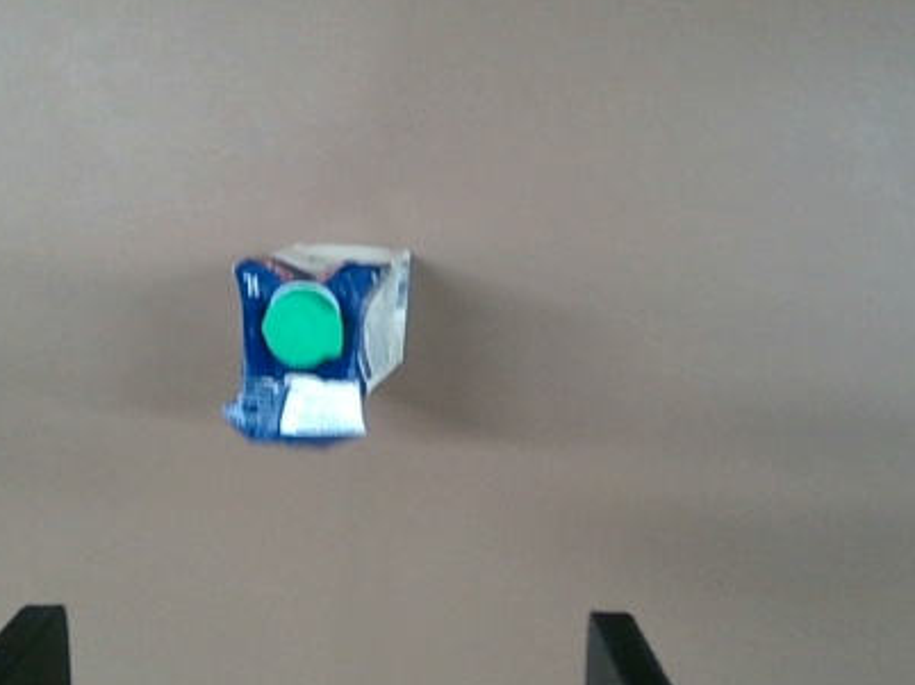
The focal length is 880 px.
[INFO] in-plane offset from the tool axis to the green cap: Left 0.026 m; up 0.032 m.
